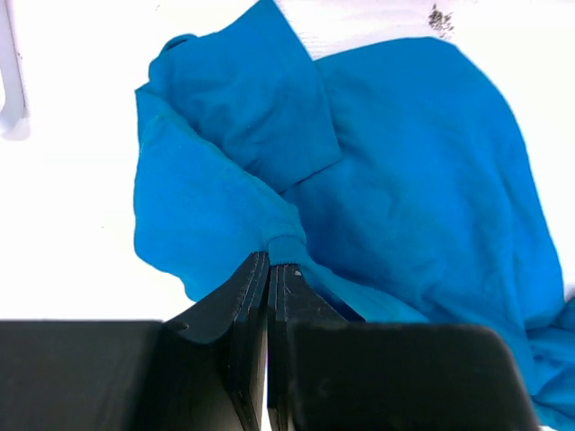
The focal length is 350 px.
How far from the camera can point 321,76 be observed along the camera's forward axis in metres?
0.240

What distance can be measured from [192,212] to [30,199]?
0.158m

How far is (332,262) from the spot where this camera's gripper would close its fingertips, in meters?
0.123

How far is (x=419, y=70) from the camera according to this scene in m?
0.239

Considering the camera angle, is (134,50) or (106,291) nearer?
(134,50)

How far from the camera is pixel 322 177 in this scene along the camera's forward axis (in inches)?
9.86

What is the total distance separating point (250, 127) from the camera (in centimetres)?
22.9

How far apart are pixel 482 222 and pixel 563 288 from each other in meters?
0.098

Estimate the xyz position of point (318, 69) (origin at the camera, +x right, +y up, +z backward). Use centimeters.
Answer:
(2.4, 10.4, -24.1)

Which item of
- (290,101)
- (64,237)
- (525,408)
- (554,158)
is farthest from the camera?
(64,237)

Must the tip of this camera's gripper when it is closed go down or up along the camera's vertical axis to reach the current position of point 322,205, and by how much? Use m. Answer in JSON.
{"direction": "up", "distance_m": 0.028}

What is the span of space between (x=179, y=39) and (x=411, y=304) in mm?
257

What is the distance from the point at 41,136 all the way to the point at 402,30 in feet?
0.910

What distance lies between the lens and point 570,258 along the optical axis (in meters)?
0.284

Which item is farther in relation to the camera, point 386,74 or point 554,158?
point 554,158

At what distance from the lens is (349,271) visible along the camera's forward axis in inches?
10.51

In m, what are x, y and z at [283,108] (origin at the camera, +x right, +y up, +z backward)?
(0.000, 0.075, -0.233)

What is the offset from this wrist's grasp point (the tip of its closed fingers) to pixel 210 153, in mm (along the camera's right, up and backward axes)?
(-40, 58, -68)

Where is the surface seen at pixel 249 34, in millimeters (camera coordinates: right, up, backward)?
(-23, 124, -233)

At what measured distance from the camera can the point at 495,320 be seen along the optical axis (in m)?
0.273

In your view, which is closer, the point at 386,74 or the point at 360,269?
the point at 386,74

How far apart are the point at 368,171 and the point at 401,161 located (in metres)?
0.024

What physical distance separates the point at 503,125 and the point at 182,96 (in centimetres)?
22.6

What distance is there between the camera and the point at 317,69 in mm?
240

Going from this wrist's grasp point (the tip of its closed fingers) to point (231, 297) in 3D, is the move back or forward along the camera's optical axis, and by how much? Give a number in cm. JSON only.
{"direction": "back", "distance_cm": 5.5}

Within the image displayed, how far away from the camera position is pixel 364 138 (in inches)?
9.63

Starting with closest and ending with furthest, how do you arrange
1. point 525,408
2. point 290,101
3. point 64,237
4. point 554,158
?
point 525,408
point 290,101
point 554,158
point 64,237
